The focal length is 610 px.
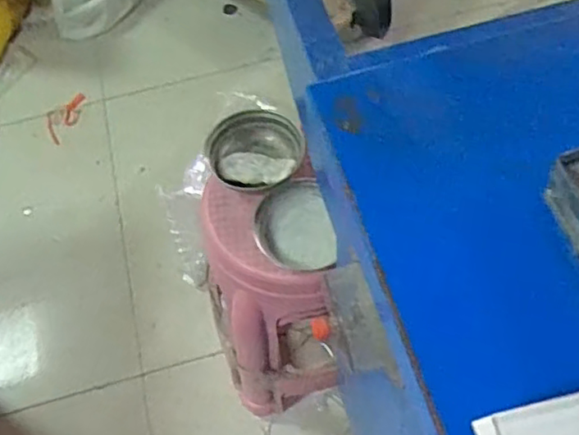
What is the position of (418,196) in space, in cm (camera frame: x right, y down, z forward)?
(9.0, -1.5, 42.0)

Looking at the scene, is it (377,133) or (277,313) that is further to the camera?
(277,313)

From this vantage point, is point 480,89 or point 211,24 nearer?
point 480,89

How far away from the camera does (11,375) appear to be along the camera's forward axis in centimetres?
137.6

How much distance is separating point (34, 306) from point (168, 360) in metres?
0.40

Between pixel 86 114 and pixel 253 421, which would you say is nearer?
pixel 253 421

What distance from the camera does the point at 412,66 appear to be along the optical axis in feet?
1.58

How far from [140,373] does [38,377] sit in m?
0.23

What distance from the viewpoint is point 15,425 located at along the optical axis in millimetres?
1331

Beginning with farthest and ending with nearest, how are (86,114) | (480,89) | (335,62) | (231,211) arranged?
(86,114) > (231,211) > (335,62) > (480,89)

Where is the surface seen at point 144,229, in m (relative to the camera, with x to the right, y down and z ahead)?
(-0.380, 0.031, 1.591)

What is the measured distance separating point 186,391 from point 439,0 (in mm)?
1616

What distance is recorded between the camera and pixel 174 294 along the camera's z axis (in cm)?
145.3

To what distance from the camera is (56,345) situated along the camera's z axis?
1449mm

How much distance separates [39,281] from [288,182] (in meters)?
0.95

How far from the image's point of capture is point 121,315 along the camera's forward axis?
148.7 cm

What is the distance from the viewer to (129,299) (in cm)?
151.3

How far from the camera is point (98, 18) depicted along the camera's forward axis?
220.9 centimetres

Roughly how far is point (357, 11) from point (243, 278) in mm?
1201

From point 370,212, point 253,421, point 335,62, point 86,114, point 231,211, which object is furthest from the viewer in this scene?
point 86,114

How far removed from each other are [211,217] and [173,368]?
57.5 centimetres

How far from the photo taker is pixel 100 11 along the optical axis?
2207mm

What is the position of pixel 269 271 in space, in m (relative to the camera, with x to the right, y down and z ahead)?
(-0.029, 0.077, 0.868)
